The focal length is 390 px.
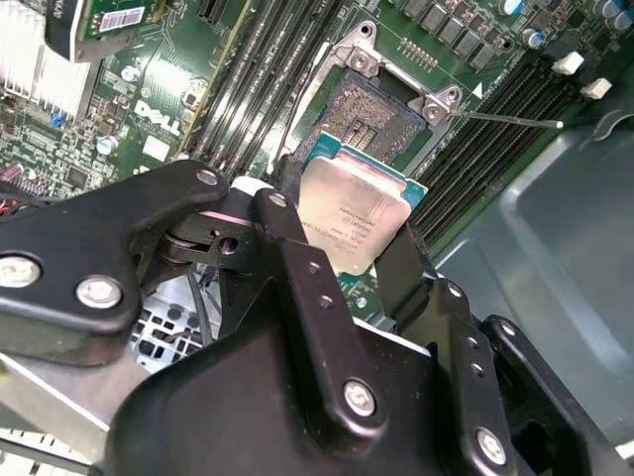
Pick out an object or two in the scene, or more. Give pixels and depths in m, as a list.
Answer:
- cpu (349,203): 0.143 m
- open socket (381,104): 0.206 m

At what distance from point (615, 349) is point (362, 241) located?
9.8 cm

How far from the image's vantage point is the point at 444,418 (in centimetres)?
7.3

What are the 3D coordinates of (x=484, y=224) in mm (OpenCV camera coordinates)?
(102, -7, 236)

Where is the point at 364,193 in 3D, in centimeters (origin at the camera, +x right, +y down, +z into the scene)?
(1.7, -1.5, 14.1)

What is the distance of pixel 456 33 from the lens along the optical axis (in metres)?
0.183

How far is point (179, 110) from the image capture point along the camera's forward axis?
215 millimetres

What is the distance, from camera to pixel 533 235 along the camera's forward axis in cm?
20.1

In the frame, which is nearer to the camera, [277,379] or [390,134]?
[277,379]

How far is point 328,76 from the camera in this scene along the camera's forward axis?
7.91 inches

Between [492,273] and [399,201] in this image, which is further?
[492,273]

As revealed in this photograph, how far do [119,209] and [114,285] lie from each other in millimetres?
21

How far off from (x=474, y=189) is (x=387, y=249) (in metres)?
0.105

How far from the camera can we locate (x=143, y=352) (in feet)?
0.939

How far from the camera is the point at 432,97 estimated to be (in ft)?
0.658

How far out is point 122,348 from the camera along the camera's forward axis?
6.3 cm

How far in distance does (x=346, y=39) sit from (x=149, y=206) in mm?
149

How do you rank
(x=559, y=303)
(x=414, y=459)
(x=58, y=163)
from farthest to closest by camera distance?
(x=58, y=163)
(x=559, y=303)
(x=414, y=459)
